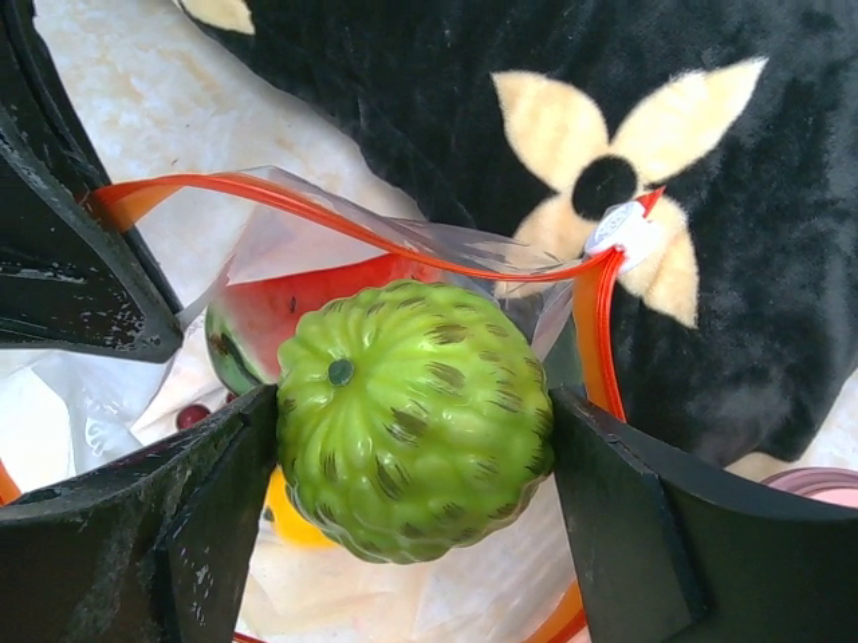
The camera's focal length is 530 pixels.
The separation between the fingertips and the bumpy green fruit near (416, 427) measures 3.6 centimeters.
